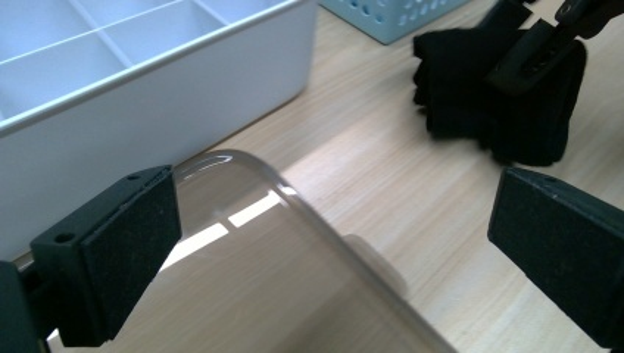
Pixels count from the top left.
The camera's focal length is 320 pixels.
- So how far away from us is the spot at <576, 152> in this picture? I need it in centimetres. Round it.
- The spot at <576, 152> sits about 23 centimetres away.
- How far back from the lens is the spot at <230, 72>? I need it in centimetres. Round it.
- It's roughly 17 centimetres from the lens.
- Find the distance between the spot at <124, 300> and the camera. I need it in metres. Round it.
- Around 0.07 metres.
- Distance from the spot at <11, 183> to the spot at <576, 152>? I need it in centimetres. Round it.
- My estimate is 33 centimetres.
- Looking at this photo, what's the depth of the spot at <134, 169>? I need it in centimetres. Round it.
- It's about 17 centimetres away.
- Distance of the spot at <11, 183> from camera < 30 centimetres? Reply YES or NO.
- YES.
